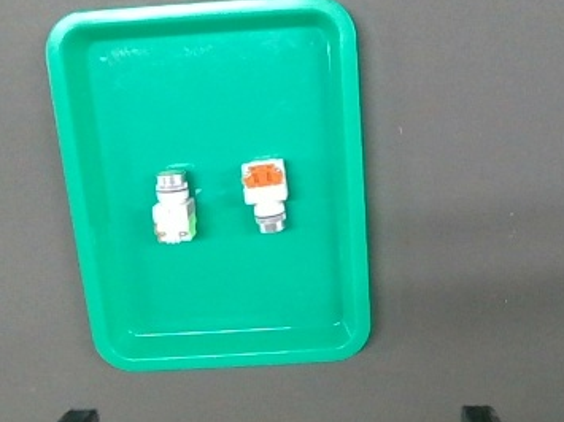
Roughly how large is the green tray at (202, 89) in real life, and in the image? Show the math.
Physical size ≈ 33.1 cm
Opposite edges: (198, 3), (223, 365)
Size in the image = √((223 − 198)² + (365 − 3)²) = 363 px
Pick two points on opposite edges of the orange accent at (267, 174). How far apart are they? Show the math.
Physical size ≈ 3.5 cm
Opposite edges: (243, 178), (282, 172)
Size in the image = √((282 − 243)² + (178 − 172)²) = 39 px
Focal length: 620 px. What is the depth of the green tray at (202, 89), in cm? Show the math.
Distance from the camera = focal length × physical size / size in the image = 620 × 33.1 / 363 = 56.5 cm
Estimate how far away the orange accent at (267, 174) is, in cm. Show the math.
Distance from the camera = focal length × physical size / size in the image = 620 × 3.5 / 39 = 55.6 cm
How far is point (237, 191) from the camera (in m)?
0.576
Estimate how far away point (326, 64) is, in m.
0.545
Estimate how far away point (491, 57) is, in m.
0.545
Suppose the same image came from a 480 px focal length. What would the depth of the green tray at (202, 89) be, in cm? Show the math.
Distance from the camera = focal length × physical size / size in the image = 480 × 33.1 / 363 = 43.8 cm
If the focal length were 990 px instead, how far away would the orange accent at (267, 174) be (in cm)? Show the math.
Distance from the camera = focal length × physical size / size in the image = 990 × 3.5 / 39 = 88.8 cm
